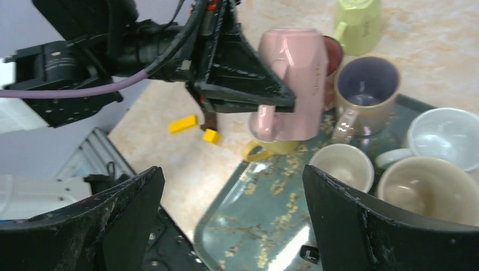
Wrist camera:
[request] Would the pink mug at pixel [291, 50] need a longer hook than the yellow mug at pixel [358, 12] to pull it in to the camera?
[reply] no
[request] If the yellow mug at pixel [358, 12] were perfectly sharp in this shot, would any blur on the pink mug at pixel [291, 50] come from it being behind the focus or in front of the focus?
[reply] in front of the focus
